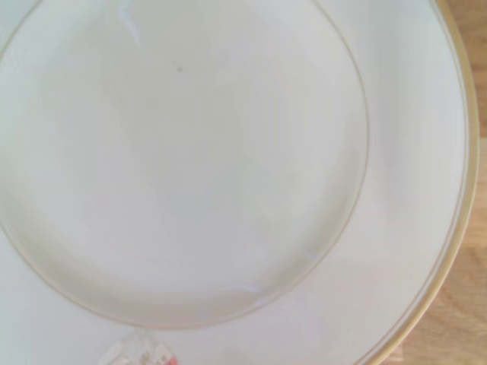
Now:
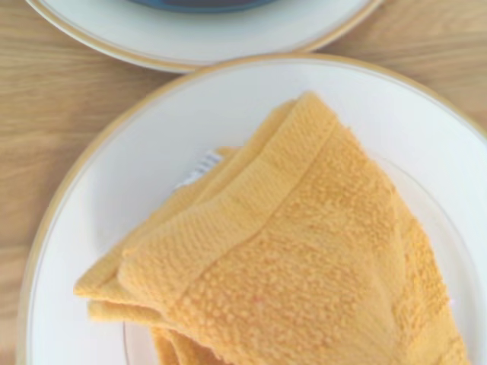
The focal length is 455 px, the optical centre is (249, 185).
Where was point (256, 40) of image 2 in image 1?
out of view
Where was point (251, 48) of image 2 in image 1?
out of view
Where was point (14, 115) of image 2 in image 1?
out of view
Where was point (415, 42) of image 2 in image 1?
out of view
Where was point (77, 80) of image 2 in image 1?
out of view
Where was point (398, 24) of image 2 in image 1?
out of view
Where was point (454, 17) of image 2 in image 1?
out of view
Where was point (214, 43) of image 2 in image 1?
out of view
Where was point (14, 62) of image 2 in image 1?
out of view
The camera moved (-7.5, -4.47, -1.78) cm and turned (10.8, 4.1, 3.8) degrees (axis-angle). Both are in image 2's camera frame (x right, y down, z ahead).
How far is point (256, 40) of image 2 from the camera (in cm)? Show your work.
Same point in image 1: out of view, so can't triangulate
Depth by eye: about 25.1 cm
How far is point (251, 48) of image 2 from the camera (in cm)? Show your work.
Same point in image 1: out of view, so can't triangulate
Depth by eye: about 25.0 cm
